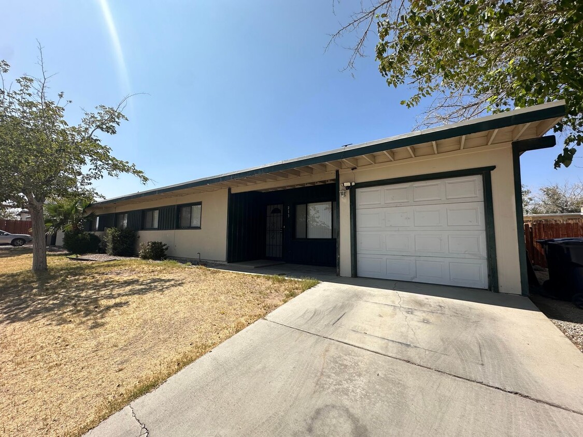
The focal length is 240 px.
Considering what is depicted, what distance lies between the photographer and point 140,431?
5.46 feet

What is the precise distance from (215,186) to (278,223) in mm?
2825

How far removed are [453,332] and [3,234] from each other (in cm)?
2936

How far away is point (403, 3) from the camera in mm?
4551

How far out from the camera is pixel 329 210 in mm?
8367

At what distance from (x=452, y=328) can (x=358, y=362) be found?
1491 millimetres

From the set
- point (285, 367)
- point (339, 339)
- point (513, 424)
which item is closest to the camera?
point (513, 424)

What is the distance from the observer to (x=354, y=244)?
19.7 ft

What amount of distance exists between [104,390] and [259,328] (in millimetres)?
1621

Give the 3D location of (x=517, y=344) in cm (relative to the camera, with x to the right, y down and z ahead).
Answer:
(248, 137, 262)

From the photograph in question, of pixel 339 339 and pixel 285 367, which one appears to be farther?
pixel 339 339

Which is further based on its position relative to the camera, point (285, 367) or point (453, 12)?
point (453, 12)

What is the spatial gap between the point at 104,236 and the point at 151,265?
24.6 feet

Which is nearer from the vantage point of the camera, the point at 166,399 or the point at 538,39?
the point at 166,399

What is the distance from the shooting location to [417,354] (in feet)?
8.14

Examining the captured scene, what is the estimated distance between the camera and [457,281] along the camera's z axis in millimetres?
4879

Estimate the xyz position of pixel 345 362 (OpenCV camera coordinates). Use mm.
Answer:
(542, 1437, 2387)

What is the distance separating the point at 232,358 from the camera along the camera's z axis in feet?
8.27

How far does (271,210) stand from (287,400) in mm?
8241

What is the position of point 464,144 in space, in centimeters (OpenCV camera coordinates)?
(341, -146, 474)

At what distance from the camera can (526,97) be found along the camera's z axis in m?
4.94

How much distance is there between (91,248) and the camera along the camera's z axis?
13039 millimetres

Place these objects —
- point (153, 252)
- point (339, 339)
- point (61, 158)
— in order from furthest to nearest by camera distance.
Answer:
1. point (153, 252)
2. point (61, 158)
3. point (339, 339)
